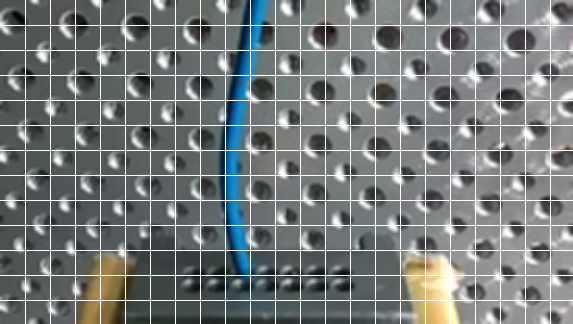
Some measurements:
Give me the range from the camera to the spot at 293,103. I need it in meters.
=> ~0.267 m
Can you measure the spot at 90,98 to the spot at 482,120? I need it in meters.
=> ~0.129 m
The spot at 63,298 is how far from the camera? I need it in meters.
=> ~0.316 m
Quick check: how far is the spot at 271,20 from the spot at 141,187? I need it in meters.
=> ~0.080 m
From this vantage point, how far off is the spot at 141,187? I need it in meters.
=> ~0.289 m
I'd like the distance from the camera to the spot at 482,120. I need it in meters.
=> ~0.267 m
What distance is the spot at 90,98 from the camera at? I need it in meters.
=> ~0.270 m
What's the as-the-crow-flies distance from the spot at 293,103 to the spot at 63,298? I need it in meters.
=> ~0.125 m
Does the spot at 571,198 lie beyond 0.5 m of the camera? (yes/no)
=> no
